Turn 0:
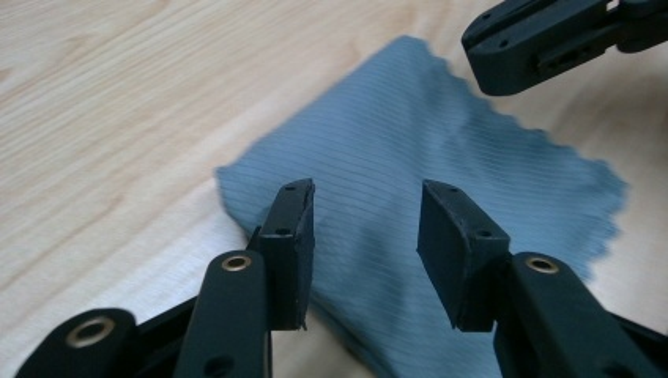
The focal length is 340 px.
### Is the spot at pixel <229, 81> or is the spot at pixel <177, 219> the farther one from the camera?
The spot at pixel <229, 81>

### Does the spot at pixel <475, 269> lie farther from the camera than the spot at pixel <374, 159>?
Nope

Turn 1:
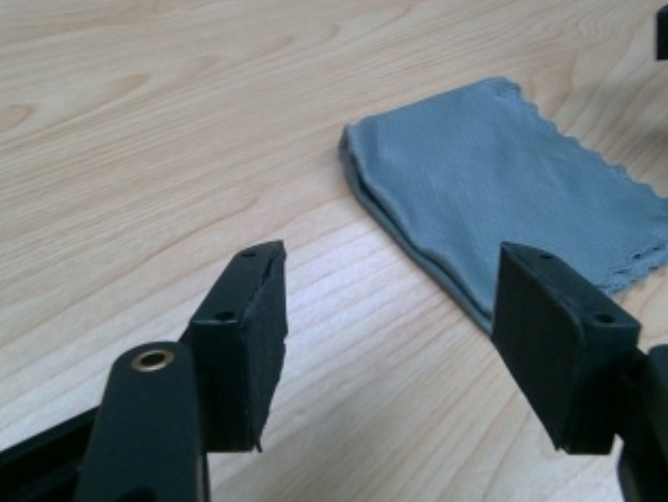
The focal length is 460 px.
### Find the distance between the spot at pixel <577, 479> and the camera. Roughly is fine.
13 cm

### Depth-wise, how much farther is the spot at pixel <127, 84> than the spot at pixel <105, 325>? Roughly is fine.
7 cm

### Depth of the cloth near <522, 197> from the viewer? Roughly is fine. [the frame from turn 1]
20 cm

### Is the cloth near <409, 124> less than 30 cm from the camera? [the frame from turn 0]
Yep

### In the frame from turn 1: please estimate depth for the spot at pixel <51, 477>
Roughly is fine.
6 cm

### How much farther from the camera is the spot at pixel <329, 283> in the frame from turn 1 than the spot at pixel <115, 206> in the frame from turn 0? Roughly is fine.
3 cm

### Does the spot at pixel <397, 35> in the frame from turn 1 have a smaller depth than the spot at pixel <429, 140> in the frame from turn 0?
Nope

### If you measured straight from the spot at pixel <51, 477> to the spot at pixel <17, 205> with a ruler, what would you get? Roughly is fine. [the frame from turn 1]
13 cm

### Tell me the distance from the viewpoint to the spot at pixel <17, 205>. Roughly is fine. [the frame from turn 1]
16 cm

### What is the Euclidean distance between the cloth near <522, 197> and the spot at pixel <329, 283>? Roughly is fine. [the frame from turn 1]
10 cm

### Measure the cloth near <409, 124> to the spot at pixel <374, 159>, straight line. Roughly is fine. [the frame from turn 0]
3 cm

